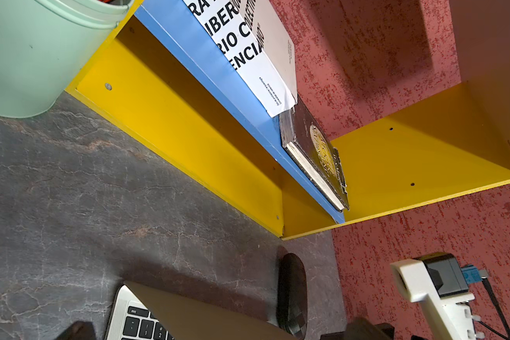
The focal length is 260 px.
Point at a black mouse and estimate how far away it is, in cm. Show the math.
Position in the image: (293, 287)
Edges: (277, 296), (307, 296)
Span in the image = 307 - 277 = 30 px
True span ≈ 6.2 cm
Depth = focal length × true span / span in the image = 260 × 6.2 / 30 = 53.7 cm
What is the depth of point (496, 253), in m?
0.667
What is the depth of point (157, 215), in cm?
35.6
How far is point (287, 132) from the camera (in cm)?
38.7
